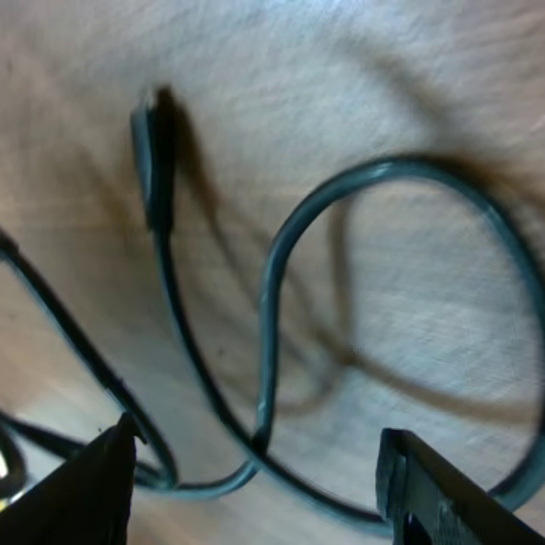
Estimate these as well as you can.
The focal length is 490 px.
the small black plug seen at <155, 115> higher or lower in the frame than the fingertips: higher
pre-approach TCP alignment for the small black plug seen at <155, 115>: 1 in left and 2 in up
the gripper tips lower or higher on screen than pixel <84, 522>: higher
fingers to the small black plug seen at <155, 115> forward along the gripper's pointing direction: 3 in
